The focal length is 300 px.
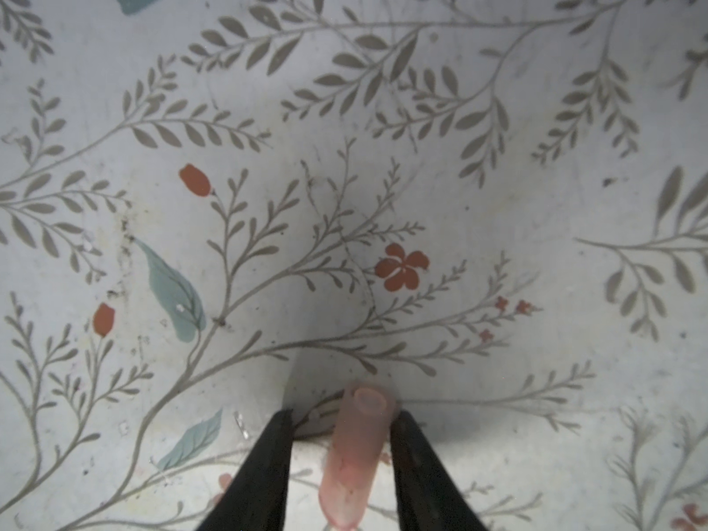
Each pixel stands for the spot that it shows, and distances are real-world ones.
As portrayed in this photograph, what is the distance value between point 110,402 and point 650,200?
0.568 feet

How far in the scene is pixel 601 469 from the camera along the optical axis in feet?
0.332

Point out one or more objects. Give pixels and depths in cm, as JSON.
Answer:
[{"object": "pen cap", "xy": [350, 455], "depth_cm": 9.0}]

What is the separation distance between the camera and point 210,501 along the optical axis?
0.331 ft

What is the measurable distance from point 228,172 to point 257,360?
0.177 ft

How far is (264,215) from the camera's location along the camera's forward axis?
0.280ft

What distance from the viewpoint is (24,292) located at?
88 mm

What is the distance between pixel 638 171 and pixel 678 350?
0.053 m

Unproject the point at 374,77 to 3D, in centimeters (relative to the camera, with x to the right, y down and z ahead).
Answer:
(0.5, -4.8, 8.0)

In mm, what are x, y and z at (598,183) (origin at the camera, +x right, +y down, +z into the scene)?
(69, -22, 86)

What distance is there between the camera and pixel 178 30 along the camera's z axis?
77mm

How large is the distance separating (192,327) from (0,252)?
0.061 meters

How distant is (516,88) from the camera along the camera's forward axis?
0.266 feet

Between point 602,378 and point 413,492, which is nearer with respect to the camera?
point 413,492

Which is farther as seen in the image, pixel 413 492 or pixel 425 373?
pixel 425 373

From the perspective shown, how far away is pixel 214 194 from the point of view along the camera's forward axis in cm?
8.4

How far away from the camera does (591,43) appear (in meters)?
0.080
